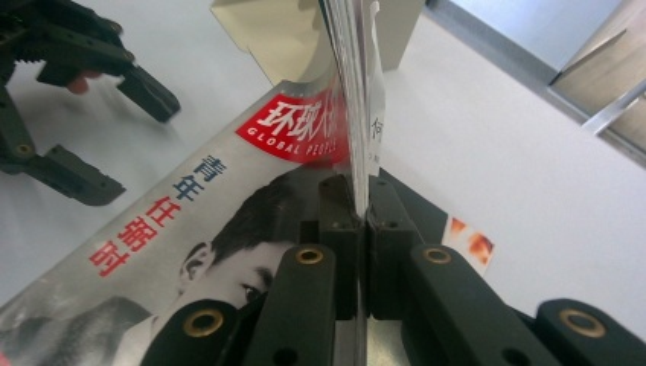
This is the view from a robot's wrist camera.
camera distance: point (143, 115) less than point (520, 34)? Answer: Yes
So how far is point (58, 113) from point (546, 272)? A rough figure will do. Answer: 385 millimeters
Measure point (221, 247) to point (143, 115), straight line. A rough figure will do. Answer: 136 millimeters
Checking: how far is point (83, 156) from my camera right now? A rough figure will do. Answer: 235 millimeters
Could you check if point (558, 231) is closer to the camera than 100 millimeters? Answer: No
